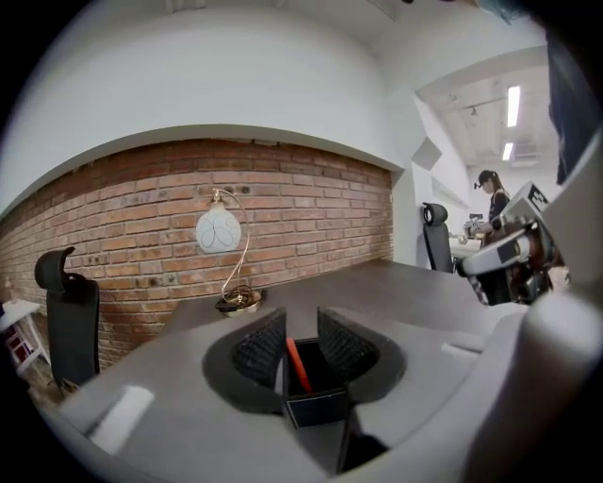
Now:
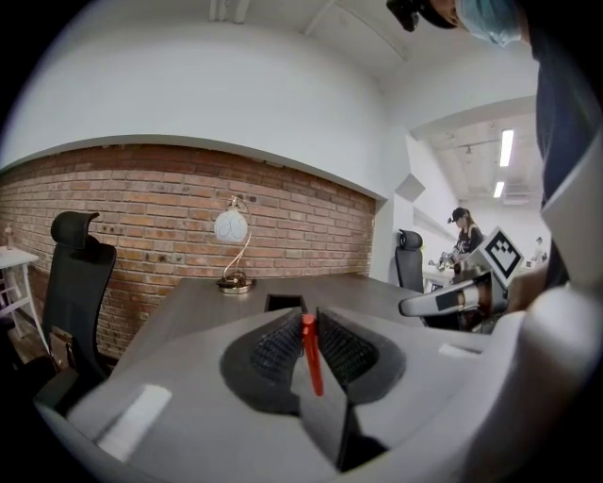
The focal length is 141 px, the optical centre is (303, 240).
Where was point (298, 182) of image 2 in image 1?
[298, 160]
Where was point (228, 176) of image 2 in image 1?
[210, 168]
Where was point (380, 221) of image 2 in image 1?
[398, 195]
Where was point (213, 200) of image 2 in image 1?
[196, 200]
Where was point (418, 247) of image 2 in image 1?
[443, 221]
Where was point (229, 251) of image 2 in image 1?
[226, 259]
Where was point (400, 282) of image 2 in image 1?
[432, 262]
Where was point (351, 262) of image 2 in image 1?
[374, 247]
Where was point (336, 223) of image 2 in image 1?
[351, 203]
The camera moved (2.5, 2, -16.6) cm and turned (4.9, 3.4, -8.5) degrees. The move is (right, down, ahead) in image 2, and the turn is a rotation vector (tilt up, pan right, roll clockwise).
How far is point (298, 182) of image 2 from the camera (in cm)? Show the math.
Same point in image 1: (298, 160)
Lens distortion: small
Corrected for the turn = (298, 160) rotated by (-4.9, -3.4, 8.5) degrees = (301, 175)
Disparity in y = 175 - 182 = -7 px, too small to triangulate
Estimated depth ≈ 85.6 cm
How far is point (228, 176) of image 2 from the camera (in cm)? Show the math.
Same point in image 1: (210, 168)
Lens distortion: too large to triangulate
Estimated depth ≈ 66.6 cm
